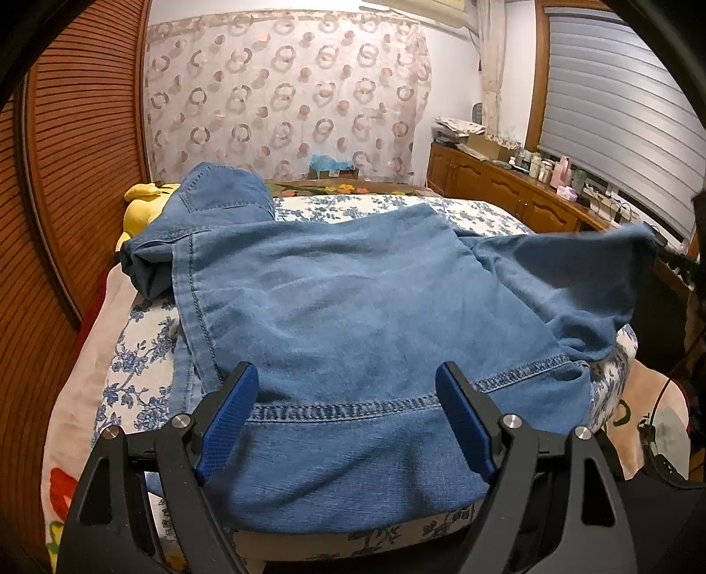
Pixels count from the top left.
Q: For this image, determine the depth of point column 366, row 119.
Options: 3532 millimetres | 1781 millimetres
A: 1781 millimetres
Q: For this image, determine the depth of point column 414, row 116.
Options: 739 millimetres | 1154 millimetres | 2810 millimetres | 1800 millimetres
A: 1800 millimetres
Q: For this image, determine the depth of point column 369, row 526.
Options: 93 millimetres | 427 millimetres | 199 millimetres
A: 93 millimetres
Q: For this image, determine the depth of point column 369, row 407.
Options: 280 millimetres | 146 millimetres
A: 146 millimetres
Q: For this image, determine the depth of point column 201, row 356.
Options: 161 millimetres | 109 millimetres
A: 161 millimetres
Q: For this image, determine the depth of point column 272, row 116.
Options: 739 millimetres | 1608 millimetres | 3499 millimetres | 340 millimetres
A: 1608 millimetres
Q: If I'm looking through this camera, how far away is point column 127, row 238?
Options: 446 millimetres | 717 millimetres
A: 717 millimetres
